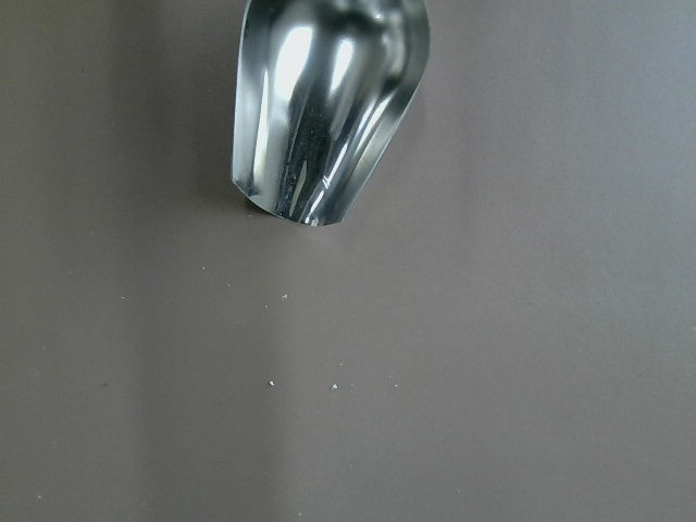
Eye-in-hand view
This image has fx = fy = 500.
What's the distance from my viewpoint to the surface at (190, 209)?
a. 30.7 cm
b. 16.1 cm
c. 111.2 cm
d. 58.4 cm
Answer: a
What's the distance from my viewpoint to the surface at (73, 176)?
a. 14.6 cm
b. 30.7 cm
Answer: b
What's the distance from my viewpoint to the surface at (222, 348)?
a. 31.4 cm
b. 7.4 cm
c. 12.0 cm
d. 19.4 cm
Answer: a
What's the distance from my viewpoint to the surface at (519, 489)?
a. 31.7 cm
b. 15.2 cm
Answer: a
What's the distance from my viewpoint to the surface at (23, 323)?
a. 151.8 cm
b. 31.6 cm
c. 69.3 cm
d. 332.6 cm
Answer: b
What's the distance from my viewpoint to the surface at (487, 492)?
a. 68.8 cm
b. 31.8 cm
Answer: b
